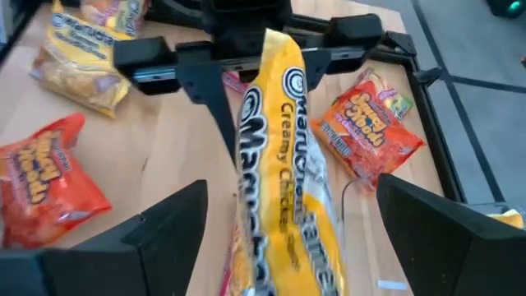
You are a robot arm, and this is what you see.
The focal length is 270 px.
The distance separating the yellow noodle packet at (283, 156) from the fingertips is 0.018 meters.
